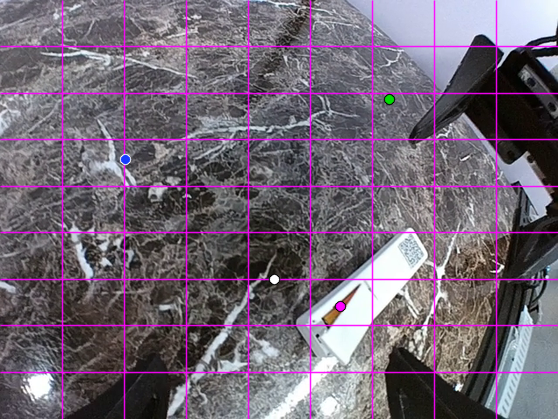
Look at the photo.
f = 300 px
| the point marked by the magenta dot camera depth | 199 millimeters |
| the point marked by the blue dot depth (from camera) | 205 millimeters |
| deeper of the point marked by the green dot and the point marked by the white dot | the point marked by the green dot |
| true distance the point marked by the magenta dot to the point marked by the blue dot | 191 millimeters |
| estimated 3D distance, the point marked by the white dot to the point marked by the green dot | 335 millimeters |
